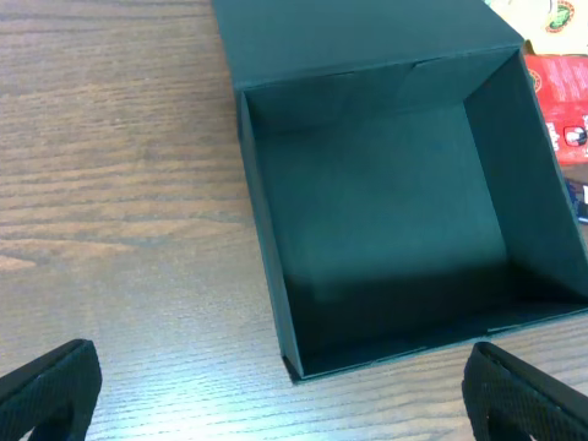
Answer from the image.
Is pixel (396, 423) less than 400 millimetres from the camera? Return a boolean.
true
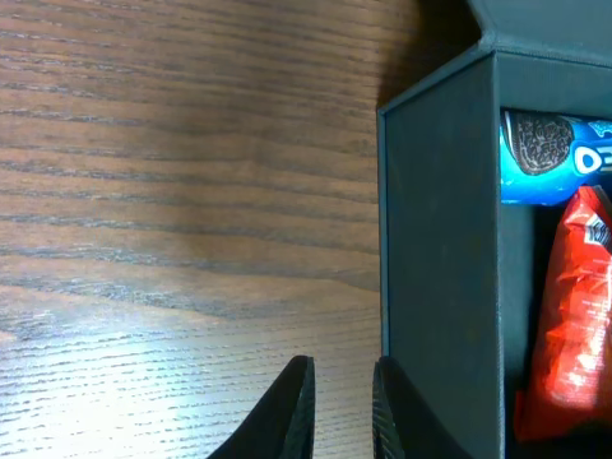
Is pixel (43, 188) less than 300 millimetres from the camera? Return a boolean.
true
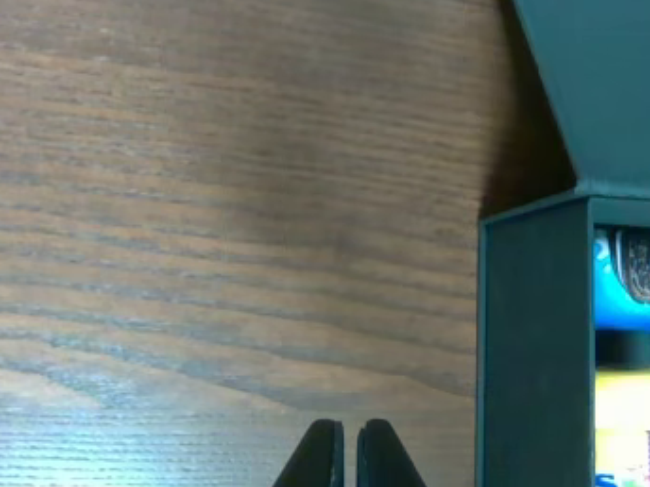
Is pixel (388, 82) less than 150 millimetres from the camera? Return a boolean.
false
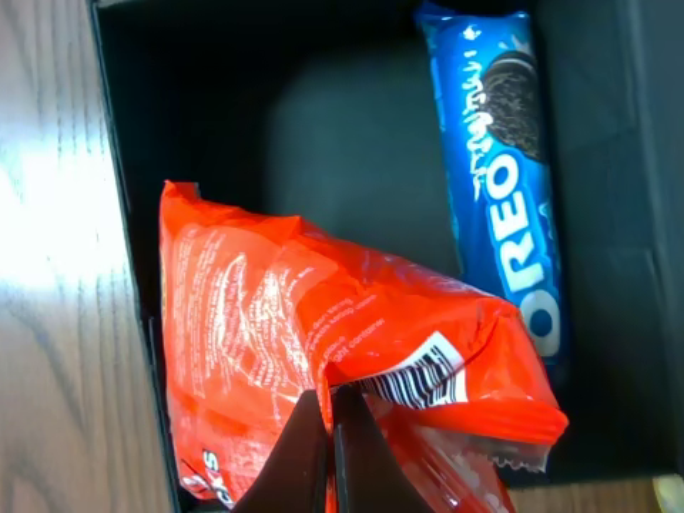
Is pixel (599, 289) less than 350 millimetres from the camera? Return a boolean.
true
